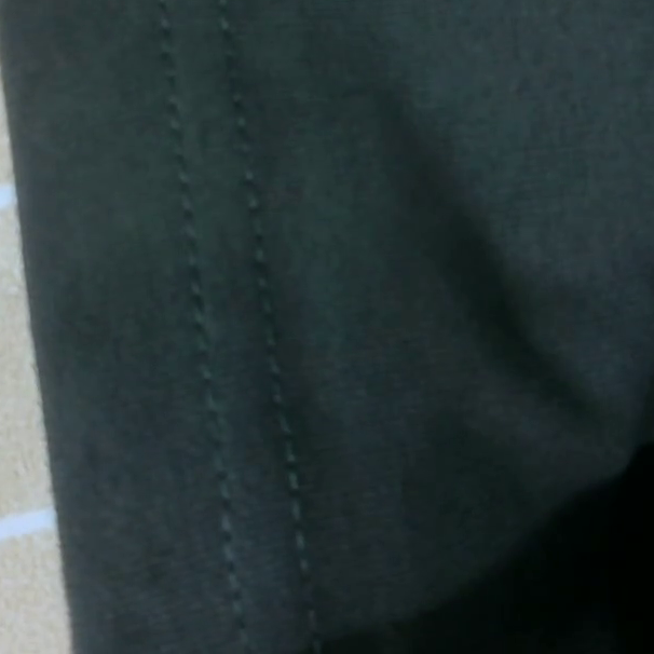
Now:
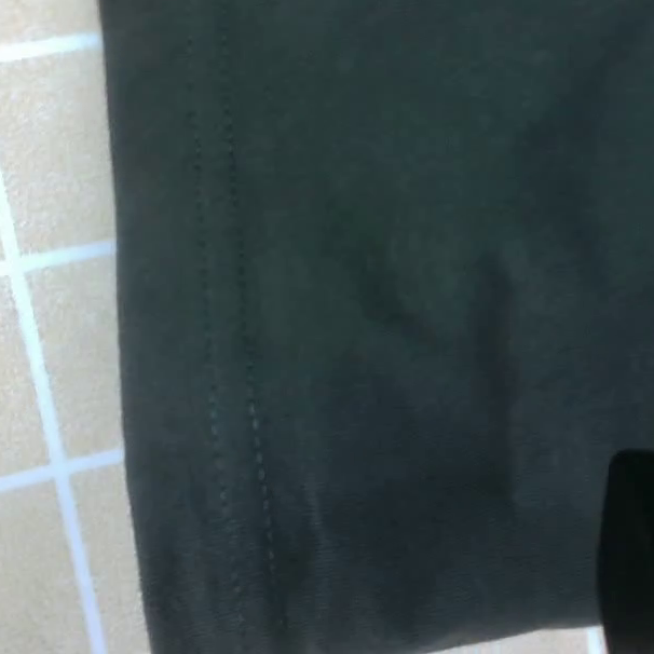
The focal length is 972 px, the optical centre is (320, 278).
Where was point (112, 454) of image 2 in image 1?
[24, 519]
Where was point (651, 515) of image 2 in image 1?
on the gripper
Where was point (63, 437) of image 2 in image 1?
out of view
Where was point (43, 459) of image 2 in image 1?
out of view
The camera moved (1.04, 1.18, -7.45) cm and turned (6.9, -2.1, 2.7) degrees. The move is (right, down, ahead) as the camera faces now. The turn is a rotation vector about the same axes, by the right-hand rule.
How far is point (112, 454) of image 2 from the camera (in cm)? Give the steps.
Match in image 1: (24, 519)
Lens distortion: small
Corrected for the turn = (24, 519) rotated by (-6.9, 2.1, -2.7) degrees = (67, 658)
Shift in y = 658 − 454 = 204 px
Pixels from centre = 658 − 278 = 380 px
Depth = (focal length × move down − pixels from centre × move ahead) / shift = (972 × 1.18 − 380 × (-7.45)) / 204 = (1146.96 − (-2831)) / 204 = 3977.96 / 204 = 19.5 cm
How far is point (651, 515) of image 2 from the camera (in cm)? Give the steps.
Match in image 1: it moves with the camera, so can't triangulate
Estimated depth ≈ 10.0 cm
